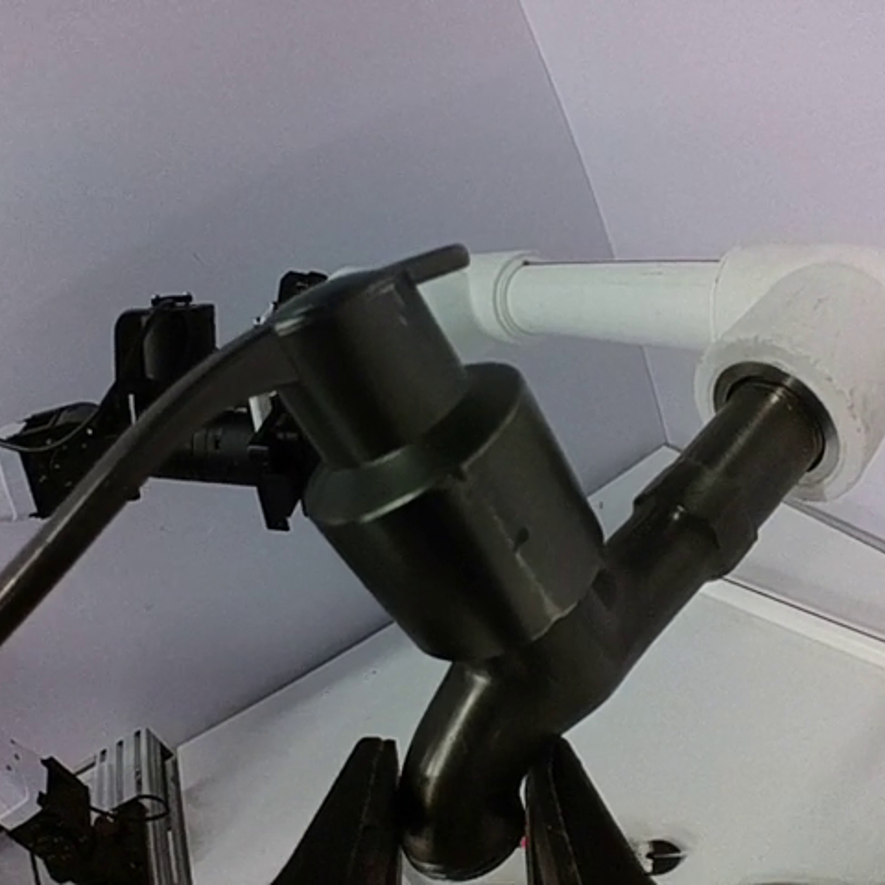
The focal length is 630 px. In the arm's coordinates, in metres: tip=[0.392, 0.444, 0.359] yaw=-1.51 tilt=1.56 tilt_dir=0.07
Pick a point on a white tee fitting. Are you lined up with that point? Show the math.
White tee fitting: pixel (836, 362)
Spot straight below the gripper: (468, 766)
Offset right in the picture: about 0.079 m
Offset up in the picture: about 0.031 m
Picture right, in the arm's axes = (cos(yaw), sin(yaw)) = (cos(-1.51), sin(-1.51)) = (0.061, -0.998)
Picture up, in the arm's axes = (-sin(yaw), cos(yaw)) = (0.998, 0.061)
Move = offset right * picture right + offset up * picture up = 0.079 * (0.061, -0.998) + 0.031 * (0.998, 0.061) = (0.036, -0.077) m
New position = tip + move = (0.392, 0.444) + (0.036, -0.077) = (0.428, 0.367) m
Length of the move = sqrt(0.036^2 + (-0.077)^2) = 0.085 m
Lined up (within 0.02 m)? 0.085 >= 0.02, so no
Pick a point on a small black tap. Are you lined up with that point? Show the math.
Small black tap: pixel (506, 554)
Spot straight below the gripper: (468, 766)
Offset right in the picture: about 0.022 m
Offset up in the picture: about -0.005 m, after correcting for the viewing angle (in raw pixels, the point is above the landing spot)
Picture right, in the arm's axes = (cos(yaw), sin(yaw)) = (cos(-1.51), sin(-1.51)) = (0.061, -0.998)
Picture up, in the arm's axes = (-sin(yaw), cos(yaw)) = (0.998, 0.061)
Move = offset right * picture right + offset up * picture up = 0.022 * (0.061, -0.998) + (-0.005) * (0.998, 0.061) = (-0.004, -0.022) m
New position = tip + move = (0.392, 0.444) + (-0.004, -0.022) = (0.388, 0.422) m
Length of the move = sqrt((-0.004)^2 + (-0.022)^2) = 0.022 m
Lined up (within 0.02 m)? 0.022 >= 0.02, so no
